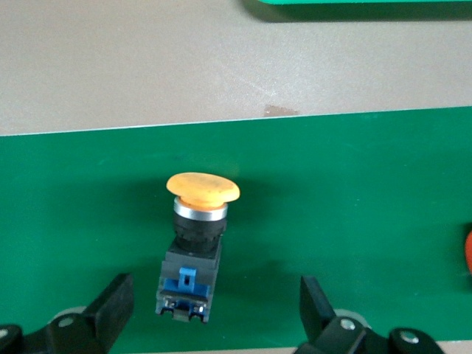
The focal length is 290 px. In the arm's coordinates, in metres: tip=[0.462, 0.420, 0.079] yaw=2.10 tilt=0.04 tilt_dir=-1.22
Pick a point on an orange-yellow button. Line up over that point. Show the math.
Orange-yellow button: at (193, 250)
Going straight down, the gripper lands at: (219, 282)
Gap right in the image ≈ -0.012 m
Gap up in the image ≈ 0.025 m
Image right, in the arm's axes = (cos(yaw), sin(yaw)) = (cos(2.10), sin(2.10)) = (-0.505, 0.863)
Image up, in the arm's axes = (-sin(yaw), cos(yaw)) = (-0.863, -0.505)
Move = gap right · image right + gap up · image up = -0.012 · (-0.505, 0.863) + 0.025 · (-0.863, -0.505) = (-0.016, -0.023) m
Target = tip + move = (0.462, 0.420) + (-0.016, -0.023) = (0.446, 0.397) m
Length of the move = √((-0.016)² + (-0.023)²) = 0.028 m
Lined up to begin with (within 0.02 m)? 0.028 ≥ 0.02, so no
